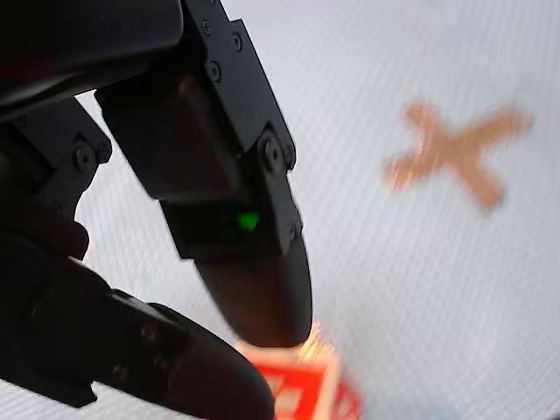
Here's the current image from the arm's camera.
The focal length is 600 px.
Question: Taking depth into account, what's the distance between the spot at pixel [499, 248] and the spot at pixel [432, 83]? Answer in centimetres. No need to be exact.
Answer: Roughly 10 centimetres in a straight line.

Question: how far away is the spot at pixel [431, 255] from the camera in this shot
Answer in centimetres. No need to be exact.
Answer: Its depth is about 21 centimetres.

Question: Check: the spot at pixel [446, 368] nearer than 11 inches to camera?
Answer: Yes

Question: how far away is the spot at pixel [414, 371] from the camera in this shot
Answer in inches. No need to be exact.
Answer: That's 7 inches.

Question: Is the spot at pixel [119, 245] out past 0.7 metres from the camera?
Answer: No

